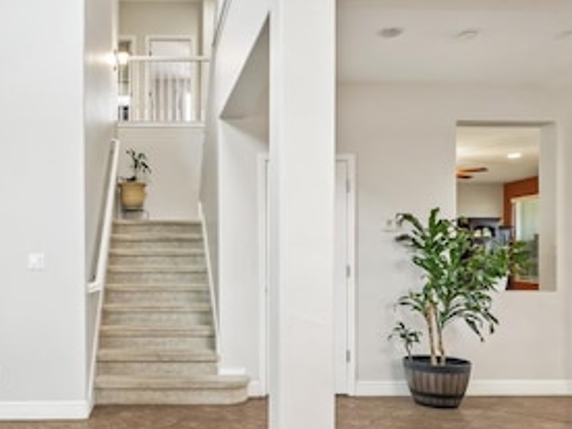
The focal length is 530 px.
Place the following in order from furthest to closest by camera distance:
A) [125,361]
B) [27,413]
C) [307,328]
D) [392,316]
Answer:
1. [392,316]
2. [125,361]
3. [27,413]
4. [307,328]

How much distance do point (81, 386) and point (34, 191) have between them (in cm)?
152

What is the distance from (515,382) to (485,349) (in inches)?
15.0

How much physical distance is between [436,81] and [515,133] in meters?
2.85

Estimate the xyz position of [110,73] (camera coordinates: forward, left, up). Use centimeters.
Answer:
(568, 195, 155)

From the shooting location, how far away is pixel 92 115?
4268 mm

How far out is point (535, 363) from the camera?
210 inches

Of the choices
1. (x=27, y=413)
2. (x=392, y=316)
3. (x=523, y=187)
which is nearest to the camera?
(x=27, y=413)

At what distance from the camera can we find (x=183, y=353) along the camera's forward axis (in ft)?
14.6

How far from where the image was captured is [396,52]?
427 centimetres

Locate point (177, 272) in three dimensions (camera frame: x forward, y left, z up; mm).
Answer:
(5287, 1136, -597)

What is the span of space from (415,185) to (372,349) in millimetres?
1515

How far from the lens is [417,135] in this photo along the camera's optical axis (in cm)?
524

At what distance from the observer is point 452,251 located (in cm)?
479

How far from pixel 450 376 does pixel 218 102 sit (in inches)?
119

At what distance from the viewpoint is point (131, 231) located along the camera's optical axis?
5.59 metres

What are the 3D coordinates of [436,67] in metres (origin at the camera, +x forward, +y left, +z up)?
(4.70, -1.09, 1.14)

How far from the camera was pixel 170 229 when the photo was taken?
224 inches

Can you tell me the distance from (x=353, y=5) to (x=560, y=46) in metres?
2.12

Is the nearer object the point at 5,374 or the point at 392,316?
the point at 5,374

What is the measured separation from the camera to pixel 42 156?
375 centimetres

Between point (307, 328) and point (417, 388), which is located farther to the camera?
point (417, 388)
